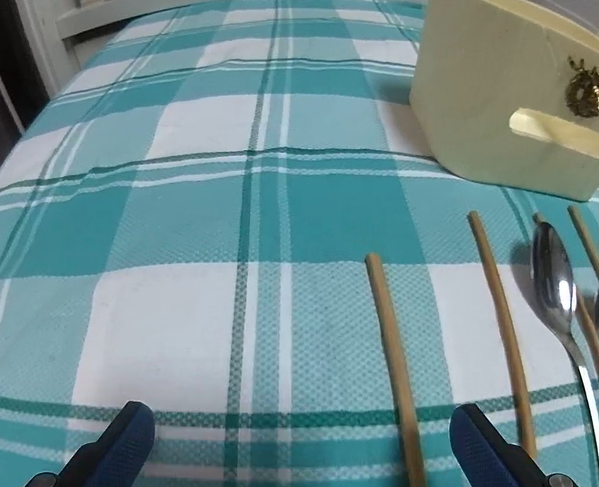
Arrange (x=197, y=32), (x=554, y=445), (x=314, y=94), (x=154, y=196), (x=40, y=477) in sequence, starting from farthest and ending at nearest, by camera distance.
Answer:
1. (x=197, y=32)
2. (x=314, y=94)
3. (x=154, y=196)
4. (x=554, y=445)
5. (x=40, y=477)

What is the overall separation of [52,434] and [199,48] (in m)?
0.418

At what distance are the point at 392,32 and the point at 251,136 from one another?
1.068 feet

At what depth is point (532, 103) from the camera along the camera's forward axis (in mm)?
171

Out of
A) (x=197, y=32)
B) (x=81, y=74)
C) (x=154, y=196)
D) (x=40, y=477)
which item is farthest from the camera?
(x=197, y=32)

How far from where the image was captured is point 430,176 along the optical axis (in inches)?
8.88

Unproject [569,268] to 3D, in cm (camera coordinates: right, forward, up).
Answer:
(14.7, 15.6, -0.7)

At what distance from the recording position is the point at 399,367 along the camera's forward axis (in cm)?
14.3

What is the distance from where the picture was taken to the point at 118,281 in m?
0.171

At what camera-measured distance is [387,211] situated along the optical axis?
0.666 ft

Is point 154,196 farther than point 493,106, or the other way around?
point 154,196

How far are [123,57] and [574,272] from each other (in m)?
0.532

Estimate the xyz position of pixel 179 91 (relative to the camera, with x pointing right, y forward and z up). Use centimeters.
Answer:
(-11.0, 30.4, 14.6)

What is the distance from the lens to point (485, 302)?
0.165 meters

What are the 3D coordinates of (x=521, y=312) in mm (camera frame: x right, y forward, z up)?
(117, 161, -32)

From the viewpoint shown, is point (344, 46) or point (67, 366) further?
point (344, 46)

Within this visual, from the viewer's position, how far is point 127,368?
14.1 cm

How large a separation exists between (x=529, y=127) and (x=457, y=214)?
3.10 inches

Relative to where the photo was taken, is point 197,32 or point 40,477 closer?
point 40,477

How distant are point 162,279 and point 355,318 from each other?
9.7cm

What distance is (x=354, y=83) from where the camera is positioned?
1.013ft

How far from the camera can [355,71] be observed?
32.7 cm

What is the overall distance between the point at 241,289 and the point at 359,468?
0.096 metres
